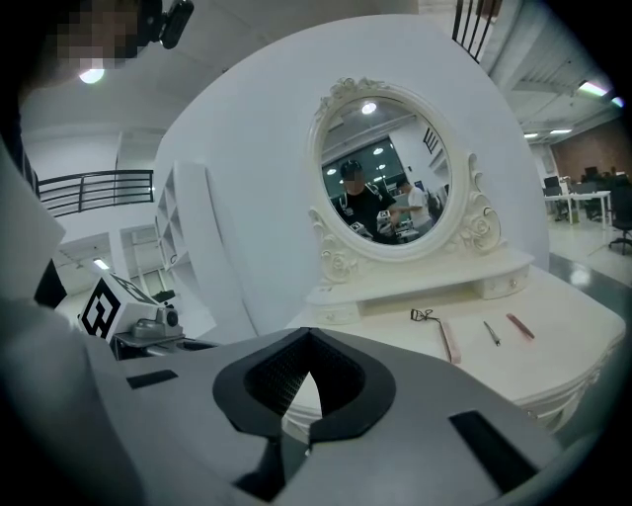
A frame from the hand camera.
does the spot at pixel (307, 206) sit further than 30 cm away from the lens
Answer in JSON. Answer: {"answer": true}
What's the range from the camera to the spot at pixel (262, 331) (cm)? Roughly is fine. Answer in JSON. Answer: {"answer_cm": 98}
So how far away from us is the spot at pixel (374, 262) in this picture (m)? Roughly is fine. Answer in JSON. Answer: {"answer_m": 0.51}
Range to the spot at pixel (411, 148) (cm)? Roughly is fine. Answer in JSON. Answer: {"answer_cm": 40}
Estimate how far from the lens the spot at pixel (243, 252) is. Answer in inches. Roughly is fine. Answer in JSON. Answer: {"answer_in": 34}
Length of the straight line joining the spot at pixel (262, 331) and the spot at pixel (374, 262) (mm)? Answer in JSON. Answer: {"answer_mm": 922}
